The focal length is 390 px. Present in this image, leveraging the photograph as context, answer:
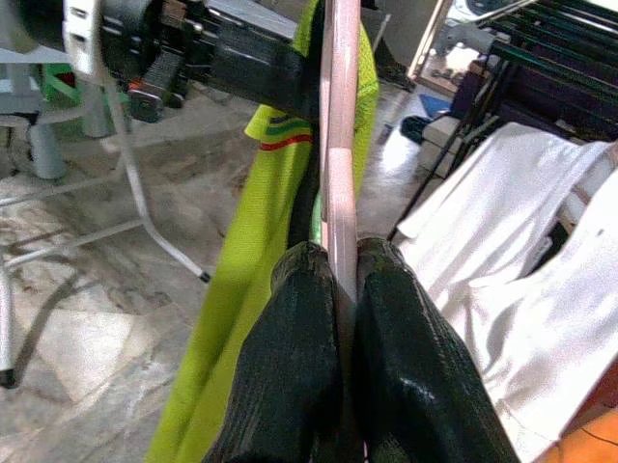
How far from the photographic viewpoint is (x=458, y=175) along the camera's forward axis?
735mm

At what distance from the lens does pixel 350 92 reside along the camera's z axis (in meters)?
0.083

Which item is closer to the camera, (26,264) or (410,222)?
(410,222)

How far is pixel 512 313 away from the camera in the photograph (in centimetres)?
55.6

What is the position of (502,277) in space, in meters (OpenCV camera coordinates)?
(0.292, 0.072, 0.585)

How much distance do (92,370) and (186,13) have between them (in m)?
0.915

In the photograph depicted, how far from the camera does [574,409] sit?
18.99 inches

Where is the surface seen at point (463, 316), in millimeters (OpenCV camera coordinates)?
(248, 140, 627)

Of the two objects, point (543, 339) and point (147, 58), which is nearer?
point (147, 58)

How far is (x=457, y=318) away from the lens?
2.108ft

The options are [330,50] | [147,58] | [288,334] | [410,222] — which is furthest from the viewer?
[410,222]

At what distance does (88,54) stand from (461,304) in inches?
24.05

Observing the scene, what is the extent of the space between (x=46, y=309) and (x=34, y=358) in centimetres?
12.7

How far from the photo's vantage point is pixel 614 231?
46.7cm

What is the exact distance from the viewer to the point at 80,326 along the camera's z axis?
3.077ft

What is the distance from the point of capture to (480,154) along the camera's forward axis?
70.9 centimetres

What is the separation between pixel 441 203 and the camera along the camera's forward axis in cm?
76.2

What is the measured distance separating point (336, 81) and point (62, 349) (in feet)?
3.390

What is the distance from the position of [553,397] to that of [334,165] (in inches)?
21.68

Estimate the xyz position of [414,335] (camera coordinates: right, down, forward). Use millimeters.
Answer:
(17, 17, 61)

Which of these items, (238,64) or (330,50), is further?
(238,64)

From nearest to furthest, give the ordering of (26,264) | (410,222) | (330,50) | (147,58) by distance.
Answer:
(330,50) → (147,58) → (410,222) → (26,264)

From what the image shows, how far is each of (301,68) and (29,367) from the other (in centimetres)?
97.2
